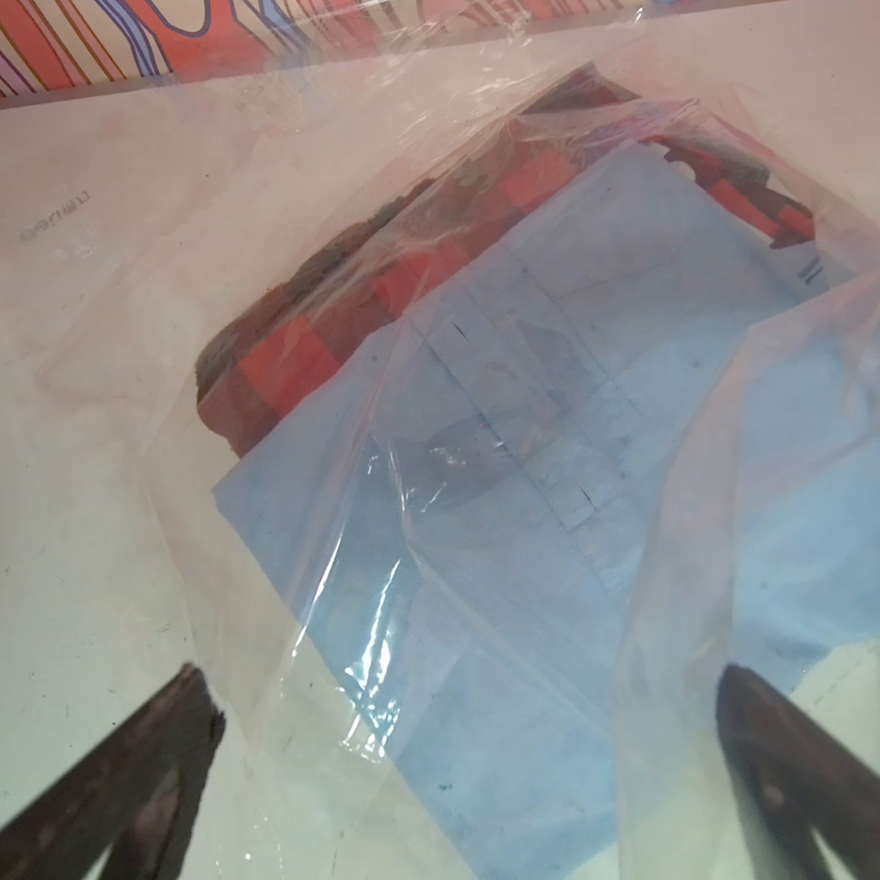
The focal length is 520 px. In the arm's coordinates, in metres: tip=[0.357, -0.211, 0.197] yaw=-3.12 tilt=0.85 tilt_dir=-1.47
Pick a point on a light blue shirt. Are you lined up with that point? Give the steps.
Light blue shirt: pixel (520, 429)
Going straight down, the gripper lands at: (488, 657)
Offset right in the image ≈ 0.017 m
Offset up in the image ≈ 0.087 m
Image right, in the arm's axes = (cos(yaw), sin(yaw)) = (cos(-3.12), sin(-3.12)) = (-1.000, -0.022)
Image up, in the arm's axes = (-sin(yaw), cos(yaw)) = (0.022, -1.000)
Move = offset right × image right + offset up × image up = 0.017 × (-1.000, -0.022) + 0.087 × (0.022, -1.000) = (-0.015, -0.087) m
Target = tip + move = (0.357, -0.211) + (-0.015, -0.087) = (0.342, -0.298) m
Length of the move = √((-0.015)² + (-0.087)²) = 0.088 m
Lined up (within 0.02 m)? 0.088 ≥ 0.02, so no
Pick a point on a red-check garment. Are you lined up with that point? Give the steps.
Red-check garment: pixel (300, 365)
Going straight down, the gripper lands at: (488, 657)
Offset right in the image ≈ -0.088 m
Offset up in the image ≈ 0.122 m
Image right, in the arm's axes = (cos(yaw), sin(yaw)) = (cos(-3.12), sin(-3.12)) = (-1.000, -0.022)
Image up, in the arm's axes = (-sin(yaw), cos(yaw)) = (0.022, -1.000)
Move = offset right × image right + offset up × image up = -0.088 × (-1.000, -0.022) + 0.122 × (0.022, -1.000) = (0.091, -0.120) m
Target = tip + move = (0.357, -0.211) + (0.091, -0.120) = (0.448, -0.331) m
Length of the move = √(0.091² + (-0.120)²) = 0.151 m
Lined up (within 0.02 m)? 0.151 ≥ 0.02, so no
